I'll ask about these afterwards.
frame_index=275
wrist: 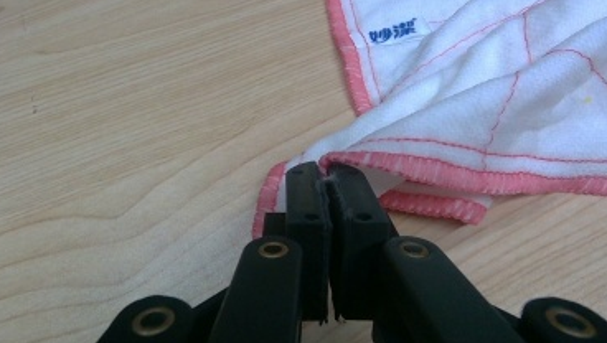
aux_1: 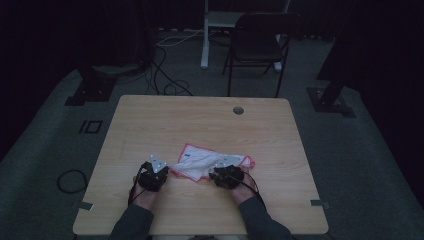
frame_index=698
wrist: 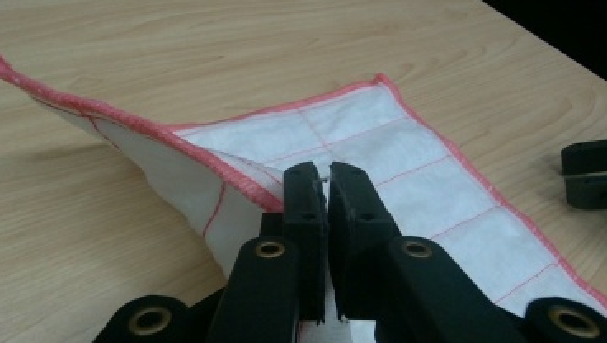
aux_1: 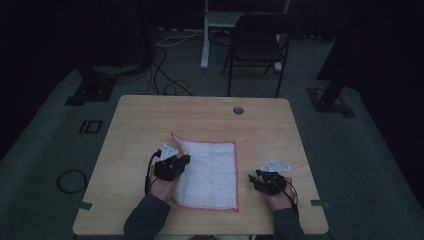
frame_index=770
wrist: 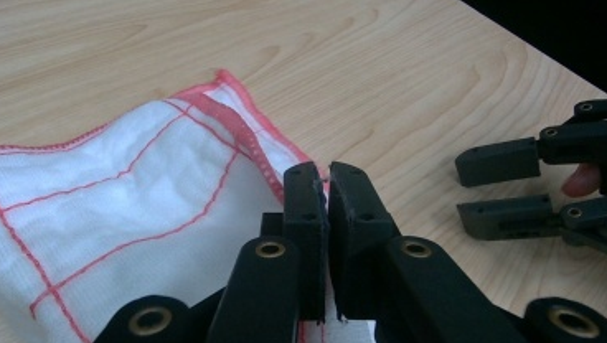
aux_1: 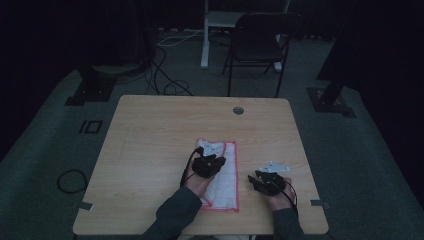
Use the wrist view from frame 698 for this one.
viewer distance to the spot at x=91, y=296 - 6 in
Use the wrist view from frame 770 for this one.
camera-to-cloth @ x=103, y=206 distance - 6 in
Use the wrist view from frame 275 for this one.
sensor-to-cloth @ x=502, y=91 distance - 4 in
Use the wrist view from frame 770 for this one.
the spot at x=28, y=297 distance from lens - 4 in
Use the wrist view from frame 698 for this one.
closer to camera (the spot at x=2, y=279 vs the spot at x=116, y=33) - The spot at x=2, y=279
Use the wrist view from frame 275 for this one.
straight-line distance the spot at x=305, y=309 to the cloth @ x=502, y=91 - 3 in
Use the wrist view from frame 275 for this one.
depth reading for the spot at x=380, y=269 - 3 in
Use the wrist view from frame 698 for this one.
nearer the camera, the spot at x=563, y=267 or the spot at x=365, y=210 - The spot at x=365, y=210
